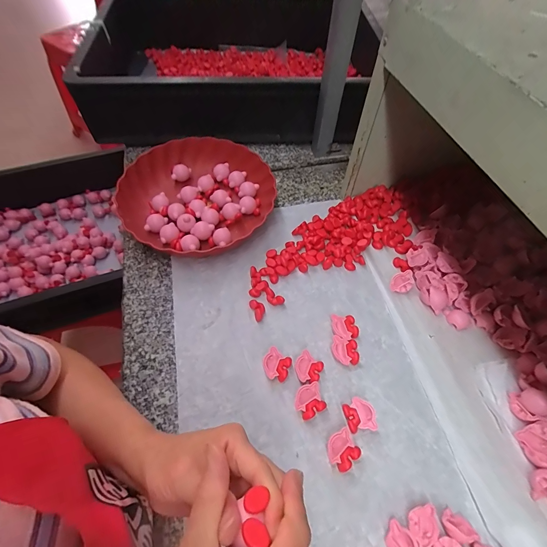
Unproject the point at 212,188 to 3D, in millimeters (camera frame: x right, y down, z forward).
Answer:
(-106, -149, 539)

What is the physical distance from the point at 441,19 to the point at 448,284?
0.300 m

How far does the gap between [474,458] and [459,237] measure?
0.292 m

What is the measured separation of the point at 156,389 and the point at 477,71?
0.449 meters

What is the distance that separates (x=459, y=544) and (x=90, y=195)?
0.984 metres

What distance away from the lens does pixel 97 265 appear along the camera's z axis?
0.734 meters

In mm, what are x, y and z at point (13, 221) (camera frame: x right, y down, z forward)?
(-677, -135, 804)

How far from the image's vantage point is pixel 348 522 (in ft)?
1.024

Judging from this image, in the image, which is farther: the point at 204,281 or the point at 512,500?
the point at 204,281

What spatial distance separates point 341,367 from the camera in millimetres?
395

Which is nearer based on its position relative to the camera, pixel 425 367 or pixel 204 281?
pixel 425 367

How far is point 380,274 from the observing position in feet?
1.532

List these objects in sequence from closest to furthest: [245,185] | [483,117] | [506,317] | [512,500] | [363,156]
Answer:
[483,117], [512,500], [506,317], [363,156], [245,185]

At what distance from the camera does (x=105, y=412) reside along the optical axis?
282 mm

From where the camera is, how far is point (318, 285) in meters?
0.460

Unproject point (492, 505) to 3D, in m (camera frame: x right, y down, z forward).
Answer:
(0.225, 0.239, 0.318)

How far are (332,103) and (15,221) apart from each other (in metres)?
0.838

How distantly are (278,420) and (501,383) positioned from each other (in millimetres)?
270

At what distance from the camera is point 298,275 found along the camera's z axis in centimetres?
46.8

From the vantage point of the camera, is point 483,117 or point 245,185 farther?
point 245,185

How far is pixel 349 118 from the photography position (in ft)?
1.881

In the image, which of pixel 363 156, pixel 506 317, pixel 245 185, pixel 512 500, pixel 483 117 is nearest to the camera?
pixel 483 117

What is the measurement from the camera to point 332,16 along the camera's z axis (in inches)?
17.44
